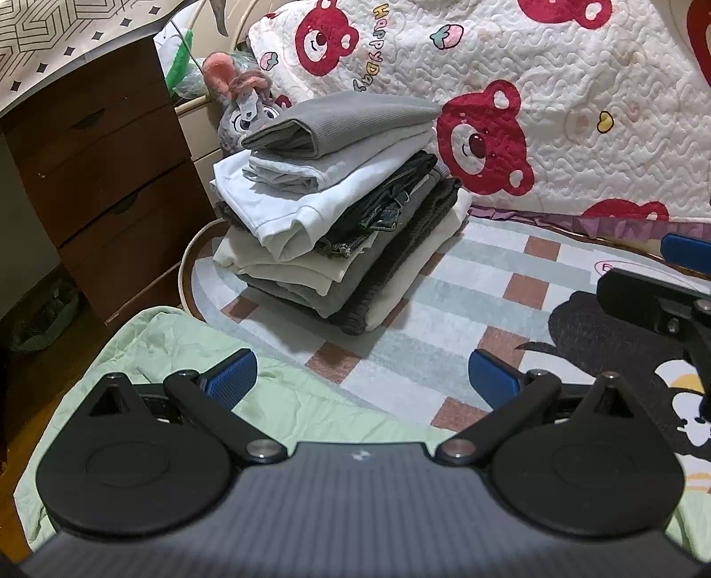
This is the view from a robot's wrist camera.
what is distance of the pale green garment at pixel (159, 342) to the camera 450 millimetres
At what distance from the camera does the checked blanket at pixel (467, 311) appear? 472 millimetres
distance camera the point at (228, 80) 688 millimetres
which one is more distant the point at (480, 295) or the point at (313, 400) the point at (480, 295)
